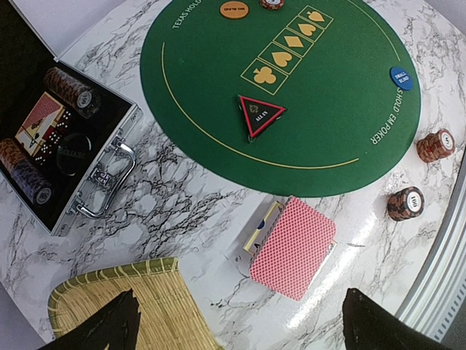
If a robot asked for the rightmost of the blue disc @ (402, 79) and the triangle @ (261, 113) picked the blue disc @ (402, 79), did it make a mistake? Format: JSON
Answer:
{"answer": "no"}
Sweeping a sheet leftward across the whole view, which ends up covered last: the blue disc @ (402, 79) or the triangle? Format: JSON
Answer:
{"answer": "the triangle"}
